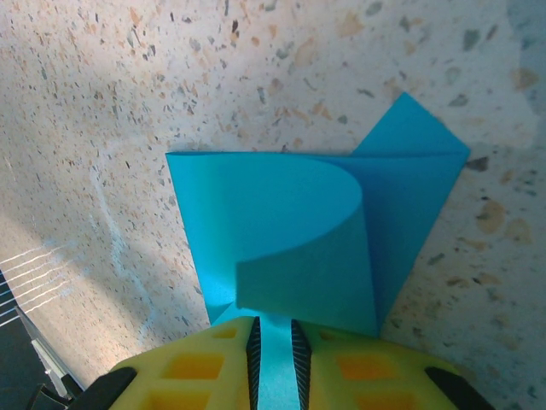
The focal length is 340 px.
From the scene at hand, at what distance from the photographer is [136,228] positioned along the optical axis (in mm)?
137

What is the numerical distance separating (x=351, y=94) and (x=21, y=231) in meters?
0.344

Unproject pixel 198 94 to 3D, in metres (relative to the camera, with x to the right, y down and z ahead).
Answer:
(-0.019, -0.028, 0.083)

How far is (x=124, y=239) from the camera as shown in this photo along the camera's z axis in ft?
0.490

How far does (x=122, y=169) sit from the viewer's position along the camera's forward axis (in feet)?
0.409

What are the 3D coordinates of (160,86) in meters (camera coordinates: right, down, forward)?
(-0.031, -0.033, 0.091)

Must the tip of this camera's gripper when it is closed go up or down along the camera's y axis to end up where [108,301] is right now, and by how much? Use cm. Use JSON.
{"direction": "down", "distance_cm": 2.2}

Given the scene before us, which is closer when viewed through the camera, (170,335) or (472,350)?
(472,350)

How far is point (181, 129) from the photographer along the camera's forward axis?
0.093 m

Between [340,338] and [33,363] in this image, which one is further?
[33,363]

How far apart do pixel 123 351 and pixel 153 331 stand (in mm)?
76

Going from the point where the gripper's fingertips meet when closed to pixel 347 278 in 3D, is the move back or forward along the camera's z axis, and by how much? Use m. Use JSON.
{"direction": "back", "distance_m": 0.022}

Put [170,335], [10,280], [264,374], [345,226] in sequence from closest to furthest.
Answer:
[345,226]
[264,374]
[170,335]
[10,280]

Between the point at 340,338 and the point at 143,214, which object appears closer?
the point at 340,338

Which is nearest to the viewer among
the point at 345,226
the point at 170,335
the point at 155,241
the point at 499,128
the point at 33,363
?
the point at 499,128

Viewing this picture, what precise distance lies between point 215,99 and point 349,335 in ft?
0.207

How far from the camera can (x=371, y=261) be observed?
0.066 meters

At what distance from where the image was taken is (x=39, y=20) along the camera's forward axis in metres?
0.121

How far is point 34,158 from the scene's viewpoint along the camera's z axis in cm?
18.9

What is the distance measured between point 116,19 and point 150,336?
149 mm

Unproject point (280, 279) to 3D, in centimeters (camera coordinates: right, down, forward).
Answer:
(0.2, 1.8, 8.4)

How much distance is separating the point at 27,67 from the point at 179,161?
107mm

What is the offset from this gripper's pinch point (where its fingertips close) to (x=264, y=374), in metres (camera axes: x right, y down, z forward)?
(-0.004, 0.019, 0.015)

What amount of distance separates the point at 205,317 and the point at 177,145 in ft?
0.220

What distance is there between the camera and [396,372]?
6.1cm

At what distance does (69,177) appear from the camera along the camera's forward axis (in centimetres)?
16.5

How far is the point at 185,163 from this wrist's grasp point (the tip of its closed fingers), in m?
0.054
